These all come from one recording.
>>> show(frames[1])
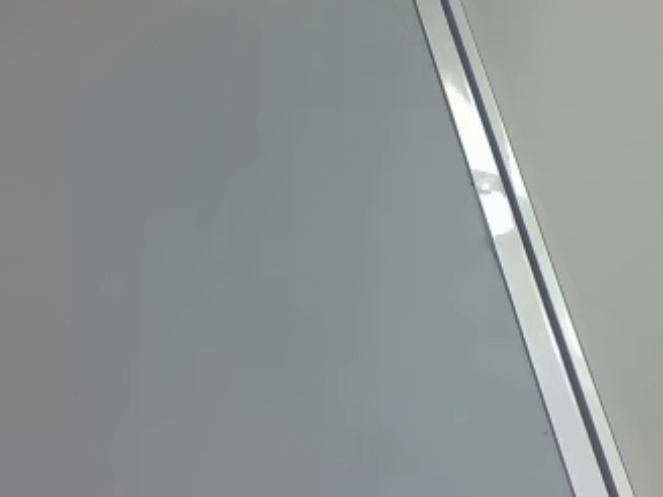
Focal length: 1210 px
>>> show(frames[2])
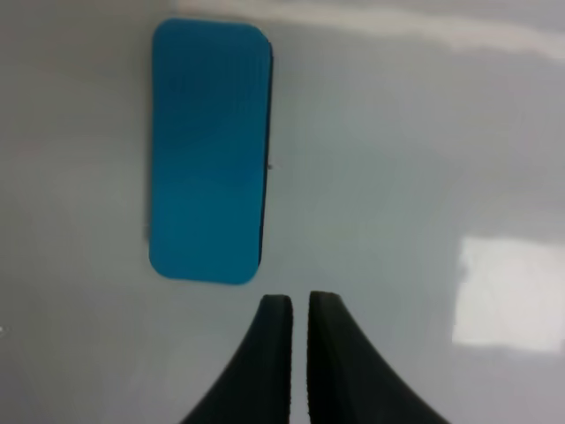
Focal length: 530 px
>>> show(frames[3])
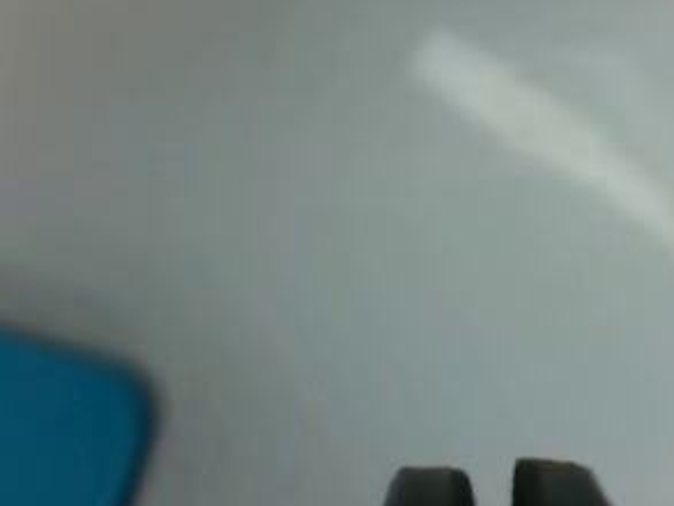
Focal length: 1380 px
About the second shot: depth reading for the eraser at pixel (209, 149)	9.1 inches
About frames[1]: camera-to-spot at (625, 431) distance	14.9 inches
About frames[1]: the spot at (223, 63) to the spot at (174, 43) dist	0.9 inches
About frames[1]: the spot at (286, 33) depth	19.2 inches
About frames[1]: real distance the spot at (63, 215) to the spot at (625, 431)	8.1 inches
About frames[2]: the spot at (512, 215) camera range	9.9 inches
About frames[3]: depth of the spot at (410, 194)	10.9 inches
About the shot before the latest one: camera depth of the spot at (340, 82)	9.7 inches
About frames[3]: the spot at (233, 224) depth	11.0 inches
